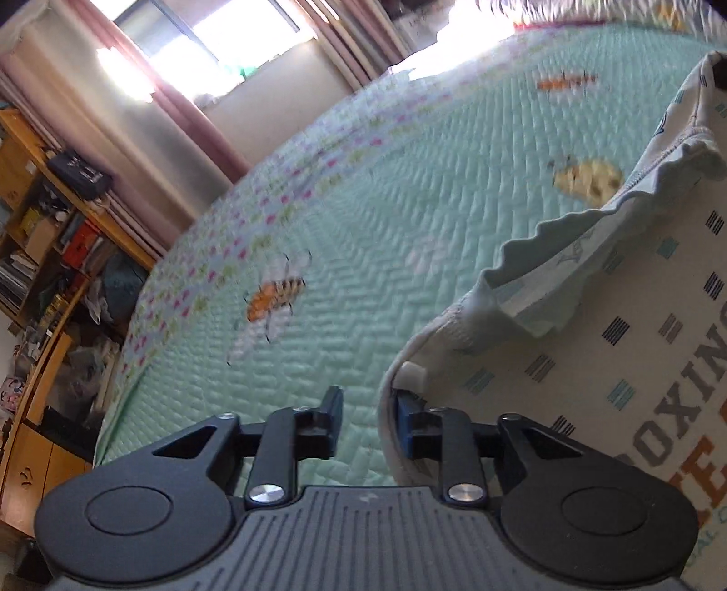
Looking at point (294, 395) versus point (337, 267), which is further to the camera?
point (337, 267)

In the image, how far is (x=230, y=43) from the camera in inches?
63.07

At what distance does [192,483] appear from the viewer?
0.059 metres

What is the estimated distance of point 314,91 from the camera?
69.13 inches

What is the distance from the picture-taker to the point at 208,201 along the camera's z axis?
175.4cm

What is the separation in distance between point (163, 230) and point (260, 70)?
112.9cm

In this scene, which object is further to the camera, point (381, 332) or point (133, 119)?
point (133, 119)

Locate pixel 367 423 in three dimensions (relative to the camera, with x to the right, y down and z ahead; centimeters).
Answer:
(0.0, 8.2, 24.9)

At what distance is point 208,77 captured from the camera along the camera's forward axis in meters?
1.649

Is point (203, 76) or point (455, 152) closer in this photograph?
point (455, 152)

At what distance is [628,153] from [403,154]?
0.346 m

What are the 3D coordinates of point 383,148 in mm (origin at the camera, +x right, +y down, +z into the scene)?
(30, -302, 566)

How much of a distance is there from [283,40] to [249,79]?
0.449 metres

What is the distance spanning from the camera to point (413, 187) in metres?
0.420

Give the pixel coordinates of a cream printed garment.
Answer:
[636, 363]

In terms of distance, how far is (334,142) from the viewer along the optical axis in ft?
2.531

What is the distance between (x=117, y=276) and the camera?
150.9 centimetres

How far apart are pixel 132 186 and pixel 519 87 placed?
1942 millimetres

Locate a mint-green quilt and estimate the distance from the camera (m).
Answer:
(363,218), 0.439 m
